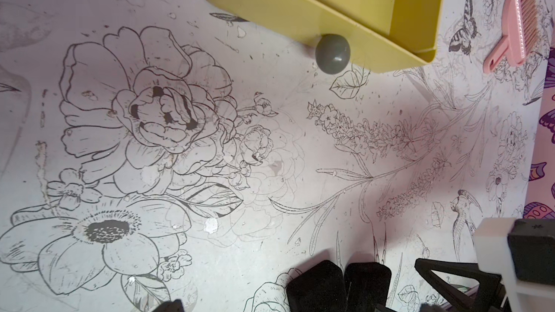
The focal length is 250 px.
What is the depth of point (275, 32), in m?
0.210
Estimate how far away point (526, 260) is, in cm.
17.3
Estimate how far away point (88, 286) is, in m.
0.166
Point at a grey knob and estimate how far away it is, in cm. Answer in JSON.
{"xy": [332, 53], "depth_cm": 19.3}
